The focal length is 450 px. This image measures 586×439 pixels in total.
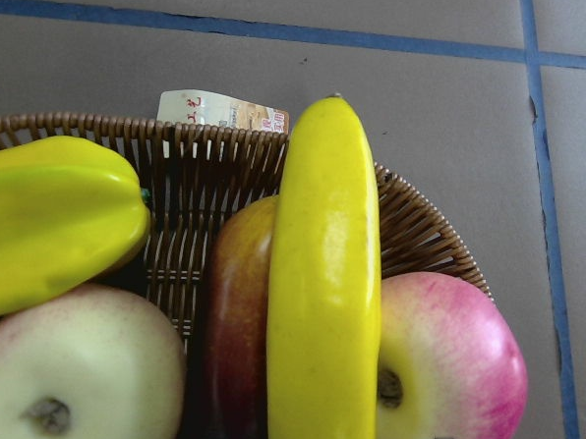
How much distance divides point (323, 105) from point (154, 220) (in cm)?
10.2

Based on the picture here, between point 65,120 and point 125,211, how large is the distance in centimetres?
5.4

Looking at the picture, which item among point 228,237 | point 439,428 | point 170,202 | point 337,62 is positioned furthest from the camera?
point 337,62

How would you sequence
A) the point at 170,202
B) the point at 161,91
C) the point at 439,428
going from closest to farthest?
the point at 439,428 → the point at 170,202 → the point at 161,91

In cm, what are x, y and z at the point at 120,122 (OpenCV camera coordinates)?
(-7.5, -4.2, 19.5)

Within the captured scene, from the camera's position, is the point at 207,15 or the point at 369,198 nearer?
the point at 369,198

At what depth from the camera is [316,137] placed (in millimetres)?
172

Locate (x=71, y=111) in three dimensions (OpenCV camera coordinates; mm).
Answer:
(-116, -57, 236)

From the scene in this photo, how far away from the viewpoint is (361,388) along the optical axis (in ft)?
0.45

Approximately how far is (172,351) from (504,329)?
12.8cm

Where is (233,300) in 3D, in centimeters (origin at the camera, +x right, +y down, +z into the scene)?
(-2.3, 3.1, 17.5)

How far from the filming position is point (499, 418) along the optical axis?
16.4 centimetres

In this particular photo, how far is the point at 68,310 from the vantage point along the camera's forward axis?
0.16 meters

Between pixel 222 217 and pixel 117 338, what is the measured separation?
89 mm

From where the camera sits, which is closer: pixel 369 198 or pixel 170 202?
pixel 369 198

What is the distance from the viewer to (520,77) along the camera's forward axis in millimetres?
300

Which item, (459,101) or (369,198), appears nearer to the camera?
(369,198)

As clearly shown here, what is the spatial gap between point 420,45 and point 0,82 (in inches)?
9.50

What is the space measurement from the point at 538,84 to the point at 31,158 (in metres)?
0.30

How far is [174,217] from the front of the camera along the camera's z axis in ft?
0.75

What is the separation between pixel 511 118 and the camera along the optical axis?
0.29 m

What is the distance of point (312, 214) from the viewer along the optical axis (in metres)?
0.15

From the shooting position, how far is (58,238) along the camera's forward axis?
16.1 cm
